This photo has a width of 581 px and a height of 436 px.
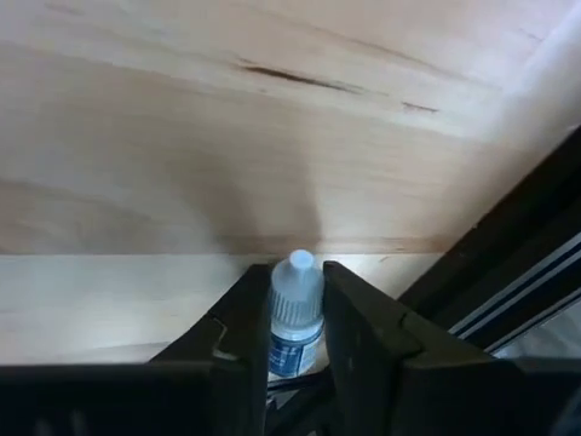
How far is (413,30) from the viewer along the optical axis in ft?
0.231

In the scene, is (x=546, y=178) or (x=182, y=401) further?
(x=546, y=178)

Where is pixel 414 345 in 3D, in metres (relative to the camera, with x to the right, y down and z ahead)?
(0.020, 0.020, 0.064)

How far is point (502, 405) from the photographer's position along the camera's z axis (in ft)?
0.127

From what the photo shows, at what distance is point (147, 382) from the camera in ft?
0.112

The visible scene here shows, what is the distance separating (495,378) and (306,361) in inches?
3.14

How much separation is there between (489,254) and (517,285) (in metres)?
0.013

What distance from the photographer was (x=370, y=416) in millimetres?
71

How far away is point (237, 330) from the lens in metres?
0.068

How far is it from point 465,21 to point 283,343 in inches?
3.29

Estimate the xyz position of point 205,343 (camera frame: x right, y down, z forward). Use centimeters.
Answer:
(-1.4, 2.0, 6.3)

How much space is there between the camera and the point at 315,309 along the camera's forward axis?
10.1 centimetres

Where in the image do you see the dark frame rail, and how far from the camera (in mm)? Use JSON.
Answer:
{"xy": [534, 285], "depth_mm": 141}

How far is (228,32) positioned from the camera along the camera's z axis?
0.061m

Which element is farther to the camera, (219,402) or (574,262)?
(574,262)

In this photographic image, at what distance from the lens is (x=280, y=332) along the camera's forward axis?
10.3 cm

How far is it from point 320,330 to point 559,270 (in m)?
0.090

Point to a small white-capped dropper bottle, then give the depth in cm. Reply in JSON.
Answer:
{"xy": [294, 314], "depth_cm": 9.9}

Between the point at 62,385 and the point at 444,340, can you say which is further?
the point at 444,340
